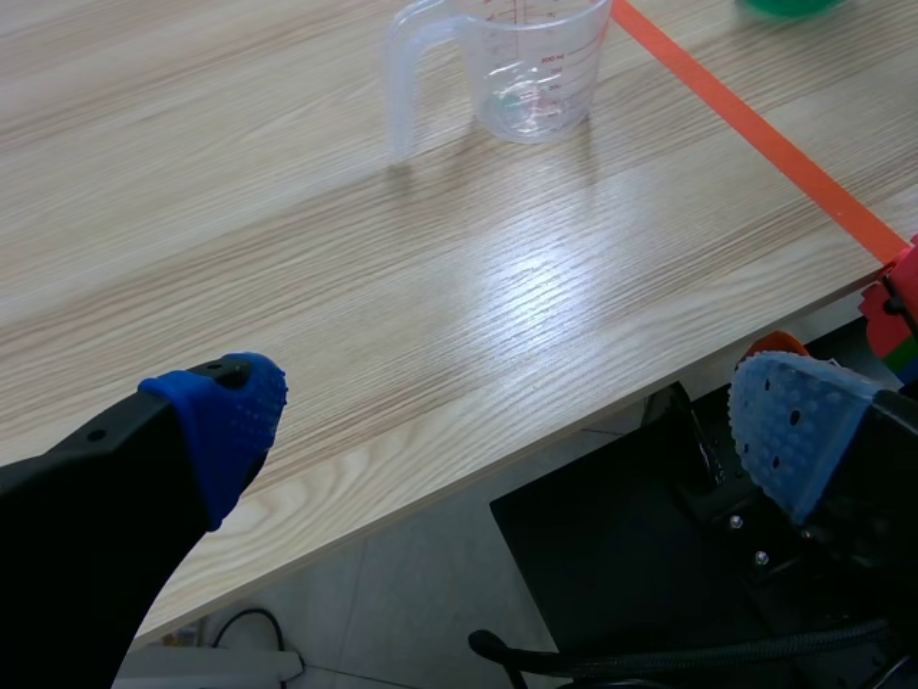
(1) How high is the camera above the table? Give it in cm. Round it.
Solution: 25
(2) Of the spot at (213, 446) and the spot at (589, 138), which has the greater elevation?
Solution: spot at (213, 446)
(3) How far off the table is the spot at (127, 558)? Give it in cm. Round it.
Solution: 18
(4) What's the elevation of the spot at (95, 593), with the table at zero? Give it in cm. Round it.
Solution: 18
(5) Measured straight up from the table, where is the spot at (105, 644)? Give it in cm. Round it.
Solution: 18
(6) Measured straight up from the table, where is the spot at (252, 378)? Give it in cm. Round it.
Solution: 17
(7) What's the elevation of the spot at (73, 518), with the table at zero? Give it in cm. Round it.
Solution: 19
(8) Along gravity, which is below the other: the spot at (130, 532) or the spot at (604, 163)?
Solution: spot at (604, 163)
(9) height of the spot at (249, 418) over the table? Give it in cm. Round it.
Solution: 17
